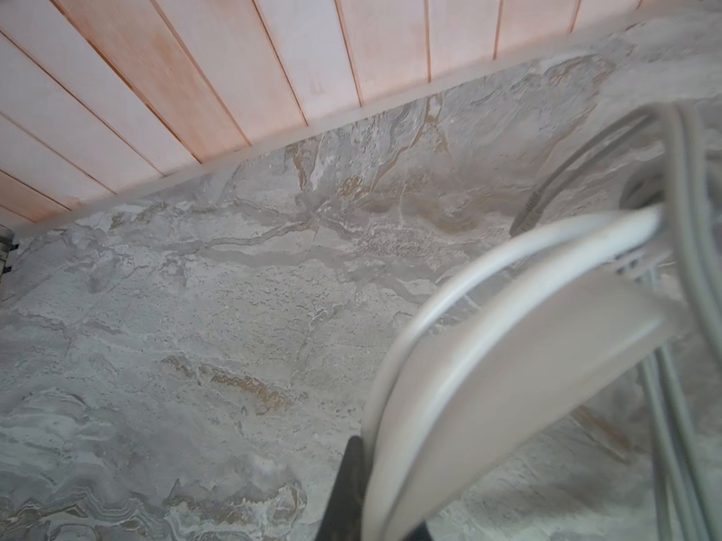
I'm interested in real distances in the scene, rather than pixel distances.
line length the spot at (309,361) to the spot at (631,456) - 204 mm
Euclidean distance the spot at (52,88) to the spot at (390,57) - 308 mm
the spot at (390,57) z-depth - 306 mm
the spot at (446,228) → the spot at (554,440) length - 149 mm
